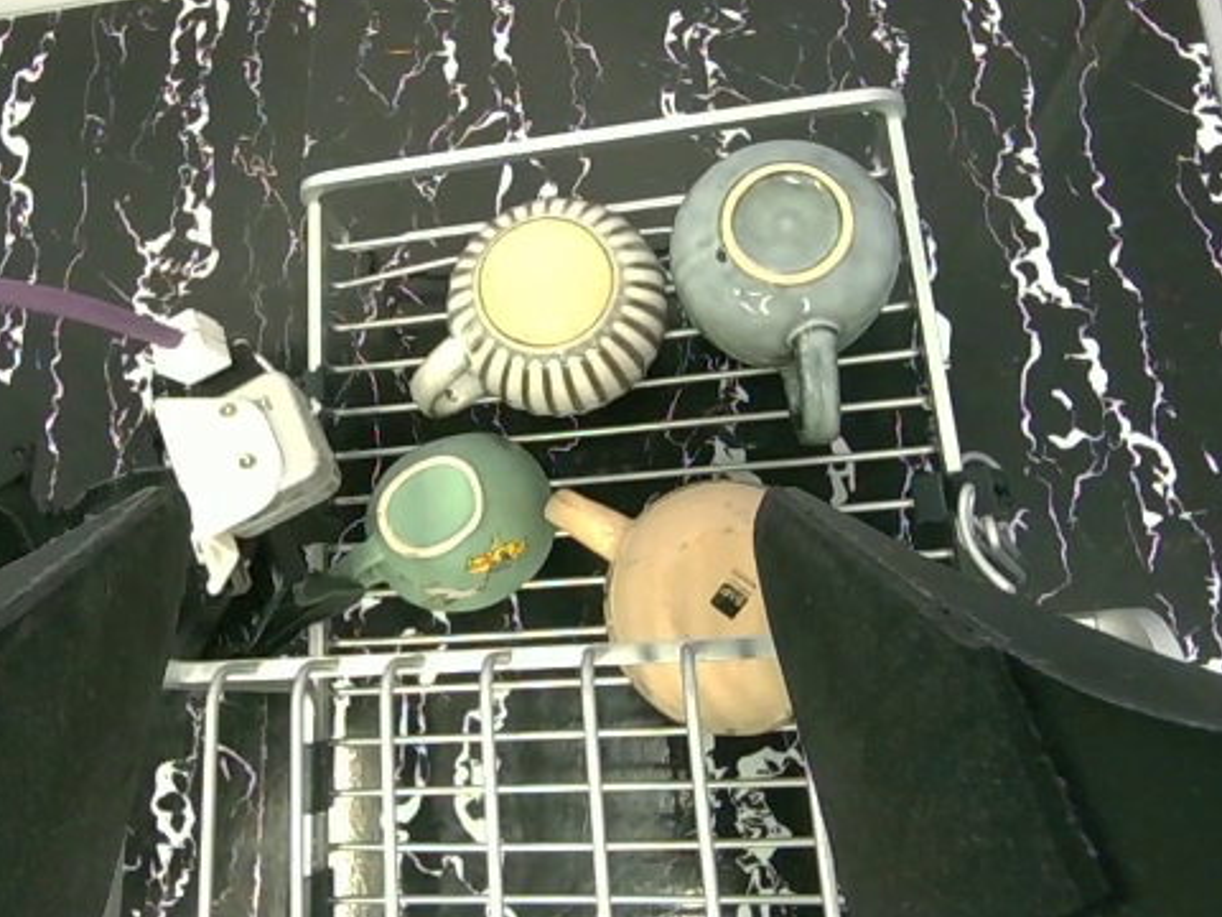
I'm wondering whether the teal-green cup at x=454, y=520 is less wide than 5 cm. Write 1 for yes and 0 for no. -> 0
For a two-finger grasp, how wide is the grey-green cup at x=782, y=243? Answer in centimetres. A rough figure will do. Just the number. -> 9
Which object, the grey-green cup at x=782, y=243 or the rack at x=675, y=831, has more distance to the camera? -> rack
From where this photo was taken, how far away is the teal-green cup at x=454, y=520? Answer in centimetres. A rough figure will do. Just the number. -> 43
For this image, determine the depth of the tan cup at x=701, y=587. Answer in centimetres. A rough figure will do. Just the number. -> 38
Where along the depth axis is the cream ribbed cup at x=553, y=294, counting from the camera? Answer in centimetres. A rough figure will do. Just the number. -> 44
